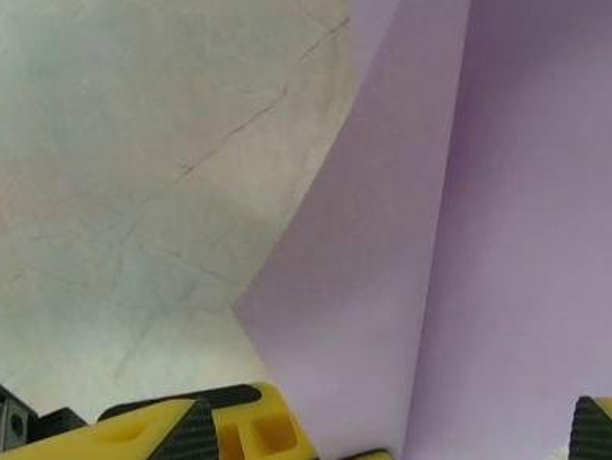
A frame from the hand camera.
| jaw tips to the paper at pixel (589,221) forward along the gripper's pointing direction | 0.06 metres |
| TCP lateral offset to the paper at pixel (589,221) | right 0.05 metres |
